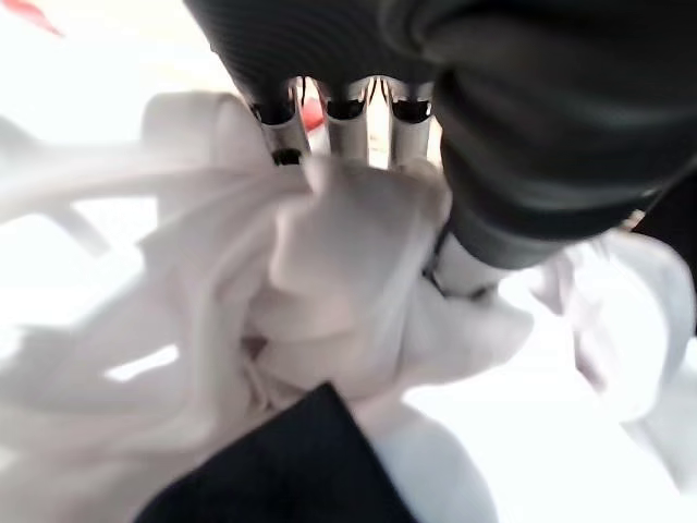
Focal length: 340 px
the surface at (87, 349) camera depth ... 10.8 centimetres
closer one (the surface at (95, 367), the surface at (227, 44)) ... The surface at (227, 44)
depth reading for the surface at (467, 174) ... 6.9 centimetres
camera-to-surface at (422, 485) distance ... 8.4 centimetres
the surface at (455, 122) depth ... 6.2 centimetres
dist the surface at (87, 349) to the surface at (455, 122) ... 12.4 centimetres
